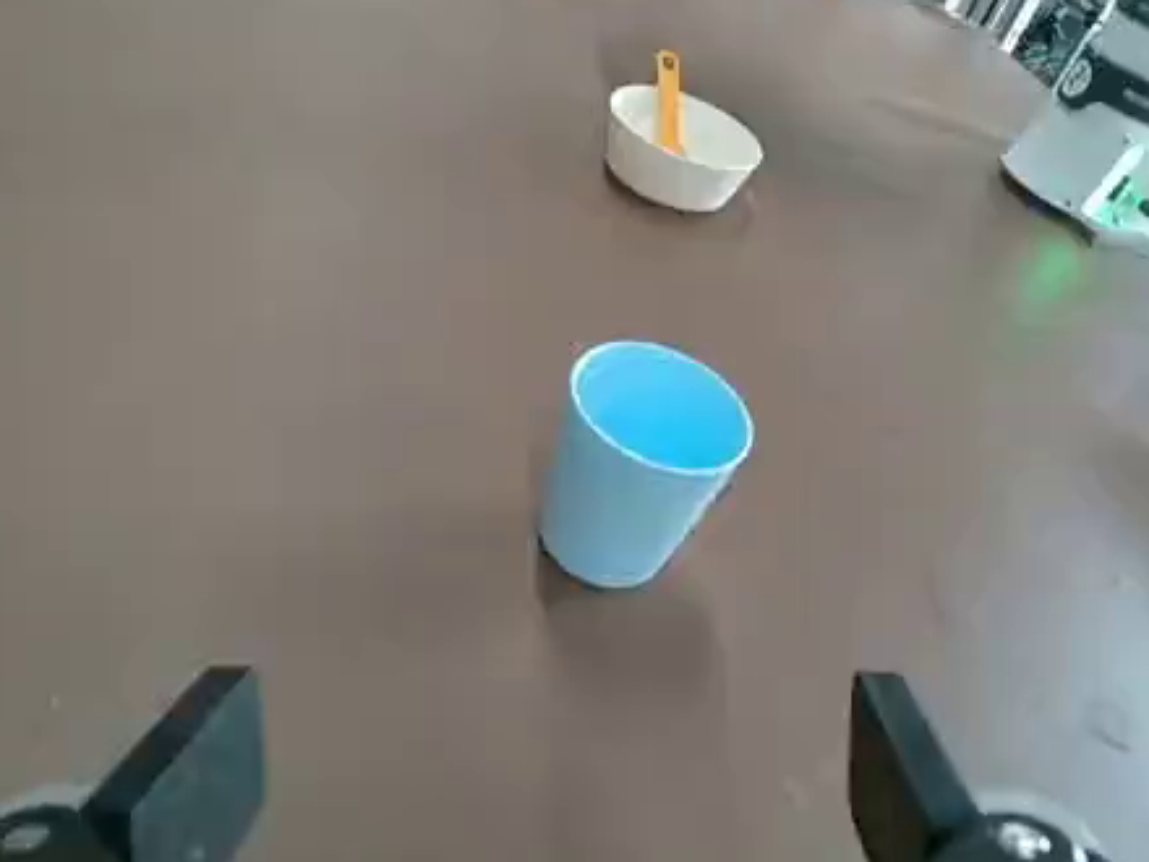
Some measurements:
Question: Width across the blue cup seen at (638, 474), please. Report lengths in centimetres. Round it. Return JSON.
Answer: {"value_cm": 7}

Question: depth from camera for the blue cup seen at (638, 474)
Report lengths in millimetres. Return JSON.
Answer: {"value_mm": 372}

